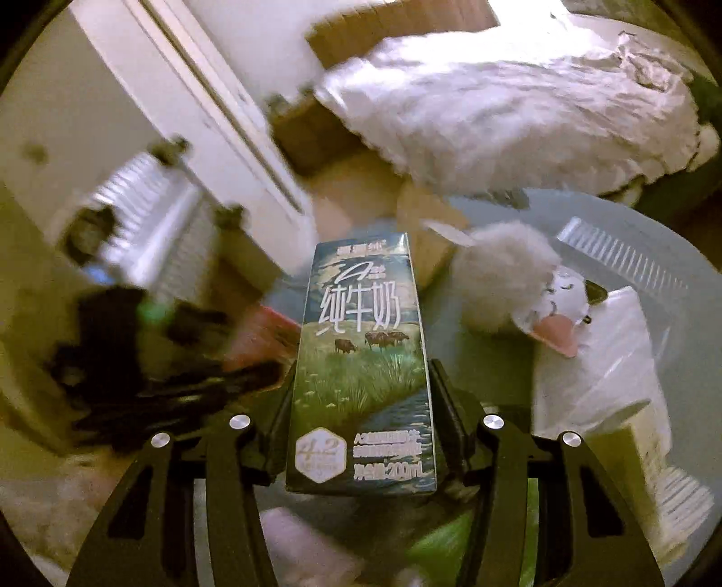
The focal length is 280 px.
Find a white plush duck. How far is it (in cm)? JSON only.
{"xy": [519, 294], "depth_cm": 13.0}
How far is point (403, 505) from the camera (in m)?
0.13
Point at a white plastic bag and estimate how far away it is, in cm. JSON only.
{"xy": [600, 361], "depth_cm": 10.6}
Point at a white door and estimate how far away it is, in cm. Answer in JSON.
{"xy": [217, 113], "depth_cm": 90.3}
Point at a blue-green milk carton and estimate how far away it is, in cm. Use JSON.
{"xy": [359, 361], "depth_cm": 10.7}
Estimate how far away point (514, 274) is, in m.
0.13
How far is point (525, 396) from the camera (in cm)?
13.8
